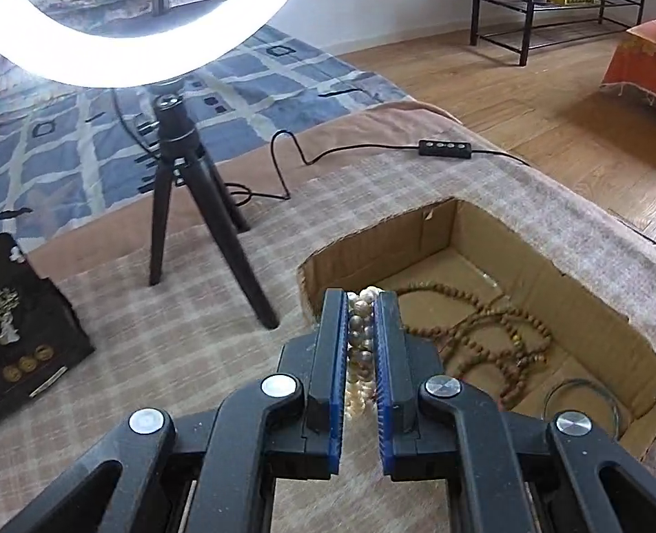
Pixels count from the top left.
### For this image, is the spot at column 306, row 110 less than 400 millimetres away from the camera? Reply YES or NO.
NO

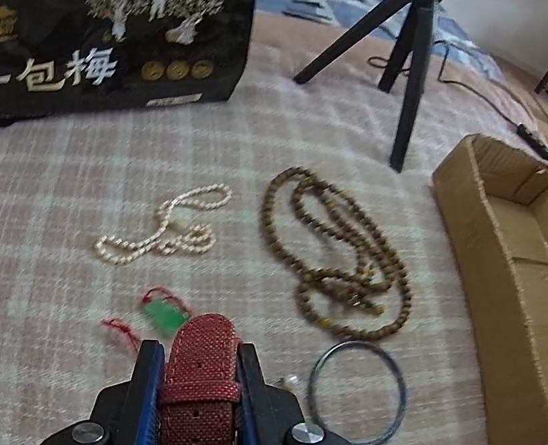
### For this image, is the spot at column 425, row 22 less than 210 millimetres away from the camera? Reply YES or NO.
NO

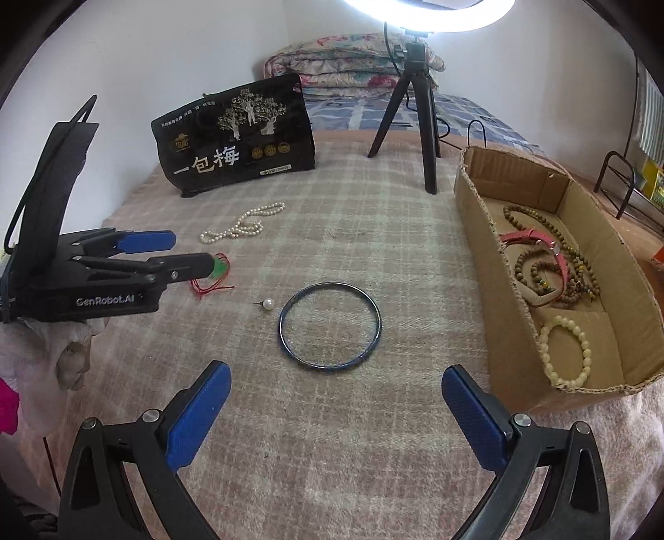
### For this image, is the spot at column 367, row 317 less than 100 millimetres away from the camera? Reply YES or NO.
NO

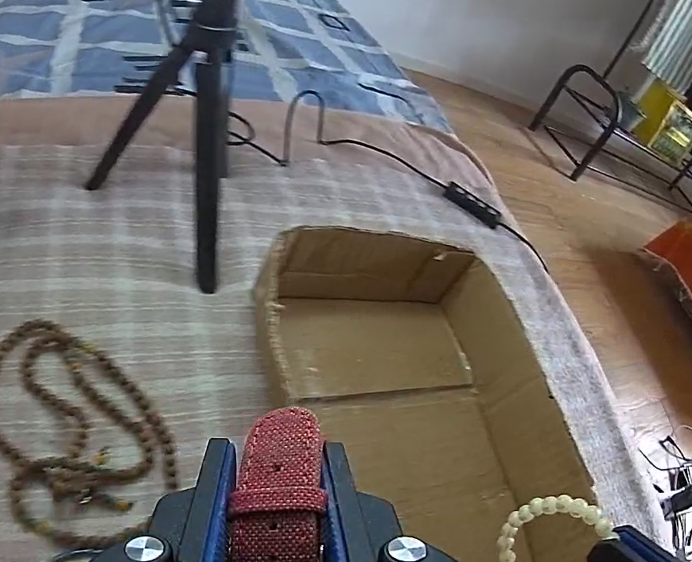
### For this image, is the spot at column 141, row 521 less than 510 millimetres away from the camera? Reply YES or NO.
YES

